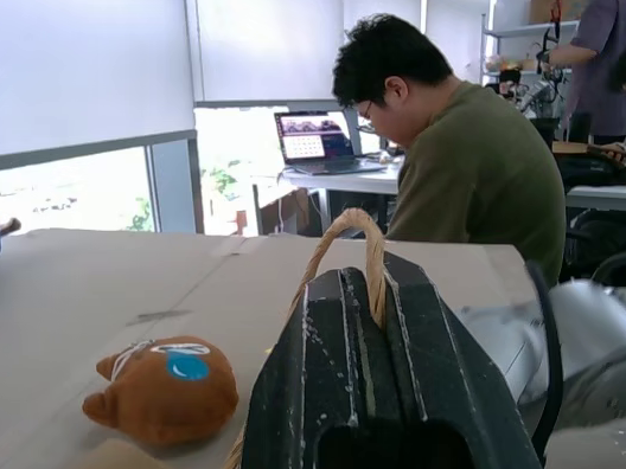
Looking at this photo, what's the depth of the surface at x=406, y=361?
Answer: ~0.061 m
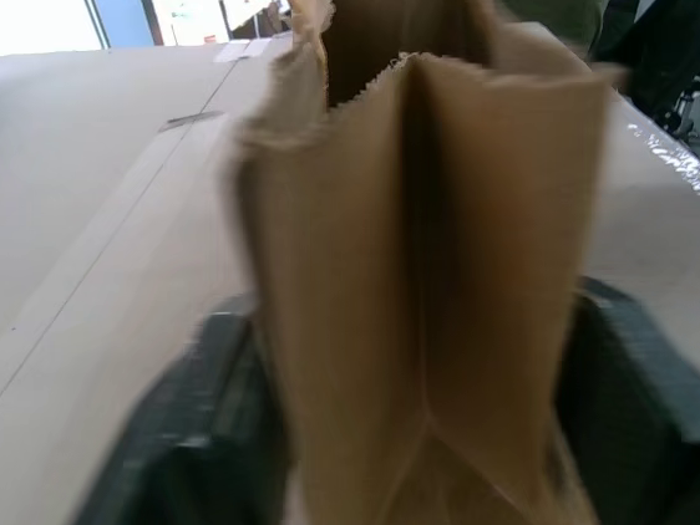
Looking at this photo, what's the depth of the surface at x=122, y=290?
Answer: ~0.263 m
